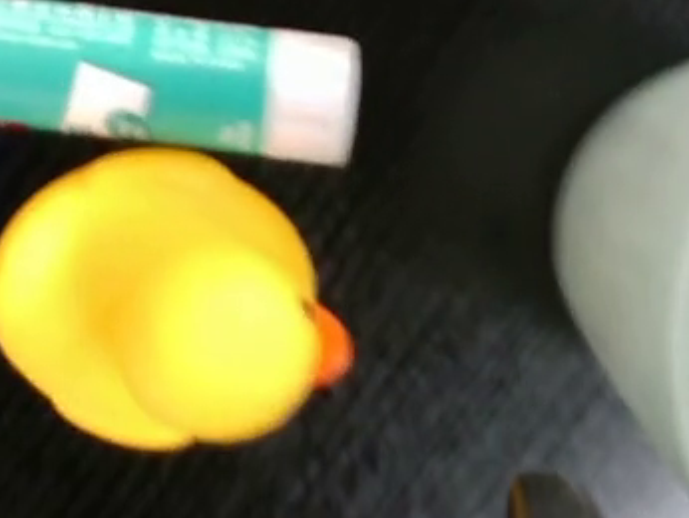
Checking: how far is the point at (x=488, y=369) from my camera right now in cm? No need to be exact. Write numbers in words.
twenty-one centimetres

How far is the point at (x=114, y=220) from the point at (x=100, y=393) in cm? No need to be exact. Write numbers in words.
three centimetres

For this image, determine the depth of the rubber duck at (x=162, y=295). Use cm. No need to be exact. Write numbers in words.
seventeen centimetres

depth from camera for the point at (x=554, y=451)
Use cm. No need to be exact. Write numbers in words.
twenty-one centimetres

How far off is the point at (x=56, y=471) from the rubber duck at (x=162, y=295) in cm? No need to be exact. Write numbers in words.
five centimetres

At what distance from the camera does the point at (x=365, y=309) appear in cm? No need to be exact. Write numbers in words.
twenty-one centimetres

